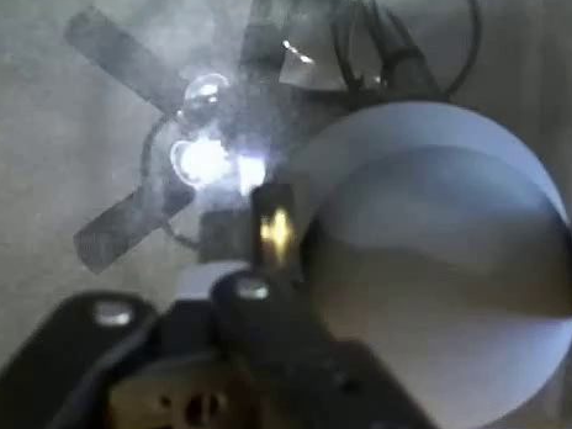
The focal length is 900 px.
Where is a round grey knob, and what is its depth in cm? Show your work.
Pixel: (448, 290)
Endpoints: (352, 113), (529, 400)
Size in pixels = sqrt((529 - 352)^2 + (400 - 113)^2) = 337 px
Physical size ≈ 6.2 cm
Distance from the camera = focal length * physical size / size in pixels = 900 * 6.2 / 337 = 16.6 cm
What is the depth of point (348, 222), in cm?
16.2
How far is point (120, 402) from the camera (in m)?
0.108
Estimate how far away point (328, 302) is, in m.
0.159
